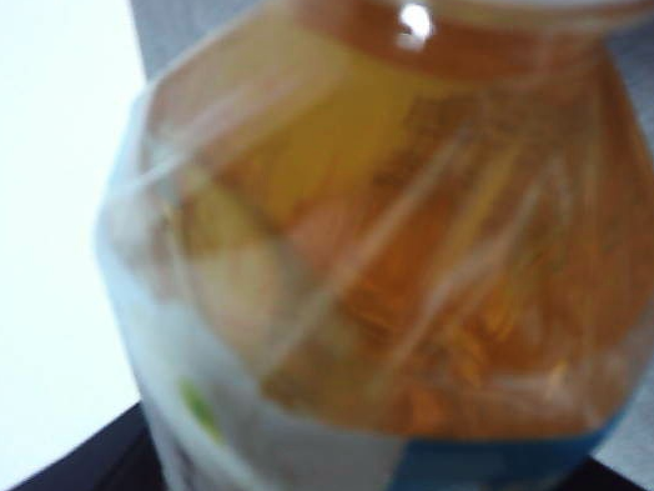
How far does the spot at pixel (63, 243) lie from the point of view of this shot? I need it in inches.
Roughly 24.8 in.
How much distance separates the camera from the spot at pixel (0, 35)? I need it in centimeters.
Roughly 51.1 cm.
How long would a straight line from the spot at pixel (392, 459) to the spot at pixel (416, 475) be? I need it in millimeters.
Roughly 36 mm.
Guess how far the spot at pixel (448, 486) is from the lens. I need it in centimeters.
Roughly 9.9 cm.
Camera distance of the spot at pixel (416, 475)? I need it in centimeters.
Roughly 10.4 cm.
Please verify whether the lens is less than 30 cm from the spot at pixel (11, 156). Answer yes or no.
No.
